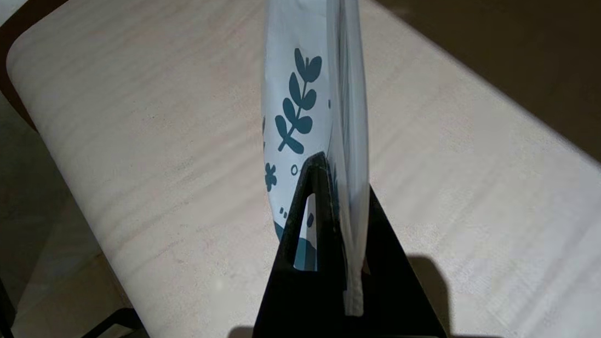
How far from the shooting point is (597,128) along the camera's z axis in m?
0.16

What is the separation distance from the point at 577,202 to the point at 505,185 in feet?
0.09

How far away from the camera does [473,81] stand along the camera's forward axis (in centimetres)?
17.7

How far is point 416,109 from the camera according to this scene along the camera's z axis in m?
0.18

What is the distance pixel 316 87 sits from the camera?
5.09 inches

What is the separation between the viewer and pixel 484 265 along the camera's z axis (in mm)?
145

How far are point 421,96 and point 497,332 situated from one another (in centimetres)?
11.1

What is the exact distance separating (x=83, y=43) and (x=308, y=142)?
7.40 inches

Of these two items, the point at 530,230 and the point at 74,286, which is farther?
the point at 74,286

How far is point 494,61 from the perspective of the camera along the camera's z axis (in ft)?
0.59

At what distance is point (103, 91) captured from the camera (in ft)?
0.70

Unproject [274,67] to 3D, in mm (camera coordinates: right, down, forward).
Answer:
(-11, -43, 151)

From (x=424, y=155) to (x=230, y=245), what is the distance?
100 millimetres

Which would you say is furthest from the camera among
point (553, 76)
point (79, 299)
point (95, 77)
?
point (79, 299)

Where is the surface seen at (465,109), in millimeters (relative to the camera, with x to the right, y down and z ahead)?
(80, -29, 173)

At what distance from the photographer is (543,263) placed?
14.2cm

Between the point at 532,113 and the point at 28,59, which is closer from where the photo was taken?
the point at 532,113

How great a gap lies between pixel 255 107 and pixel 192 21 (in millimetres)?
80

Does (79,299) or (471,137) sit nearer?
(471,137)

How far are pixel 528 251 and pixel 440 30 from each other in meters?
0.12

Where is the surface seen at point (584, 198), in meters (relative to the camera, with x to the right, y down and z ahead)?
(0.120, 0.012, 0.149)

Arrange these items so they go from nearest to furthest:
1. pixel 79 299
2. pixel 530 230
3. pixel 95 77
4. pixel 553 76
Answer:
pixel 530 230
pixel 553 76
pixel 95 77
pixel 79 299

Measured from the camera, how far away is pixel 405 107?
7.01 inches
